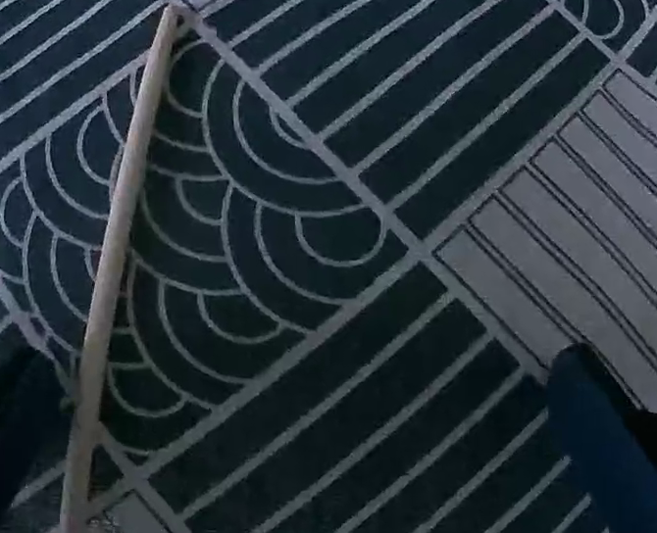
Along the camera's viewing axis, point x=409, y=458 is 4.5 inches out.
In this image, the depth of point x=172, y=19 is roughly 5.2 inches.
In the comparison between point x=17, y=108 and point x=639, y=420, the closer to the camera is point x=639, y=420.
